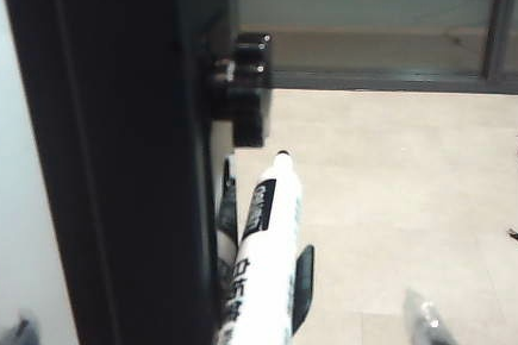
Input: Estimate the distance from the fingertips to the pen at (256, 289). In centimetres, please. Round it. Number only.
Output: 2
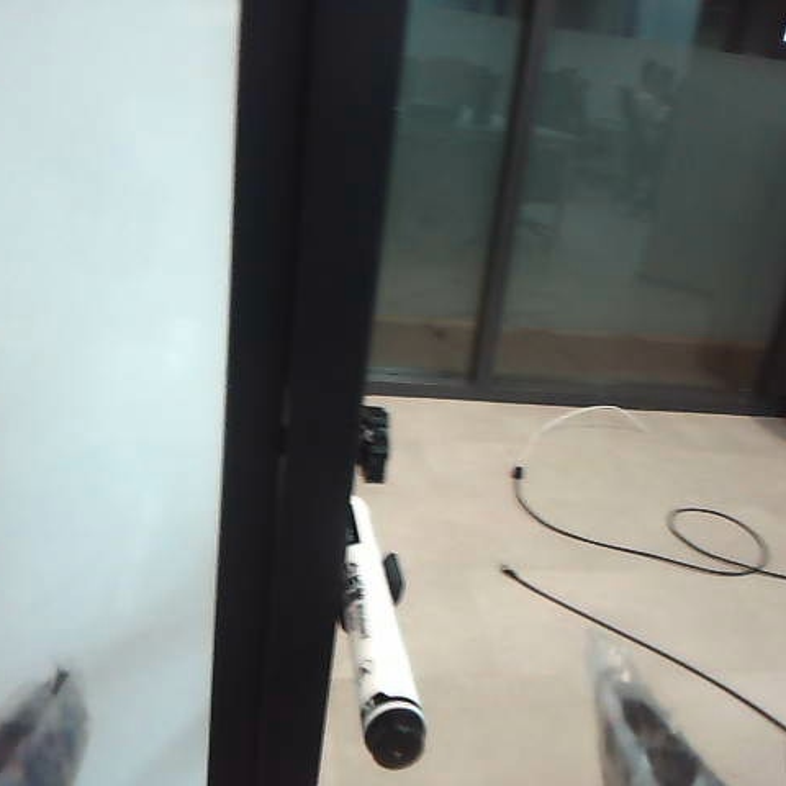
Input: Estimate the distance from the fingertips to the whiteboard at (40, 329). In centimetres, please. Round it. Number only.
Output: 14
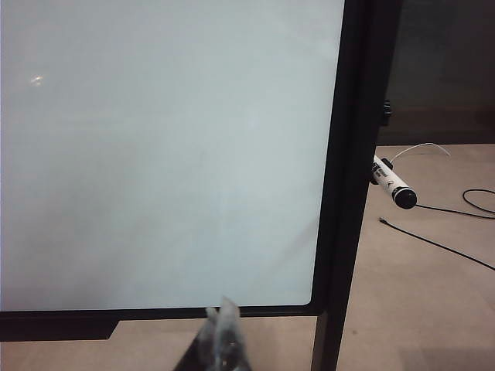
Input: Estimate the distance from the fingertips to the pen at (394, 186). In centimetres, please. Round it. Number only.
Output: 21
